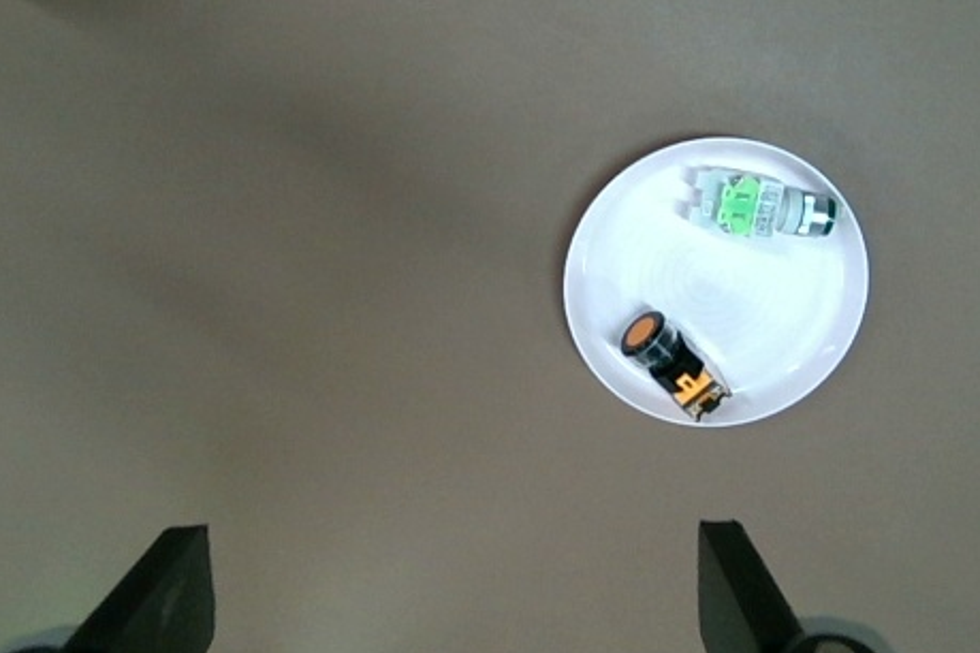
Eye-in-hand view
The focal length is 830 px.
fingertip distance (the plate at x=767, y=308) = 39.8 cm
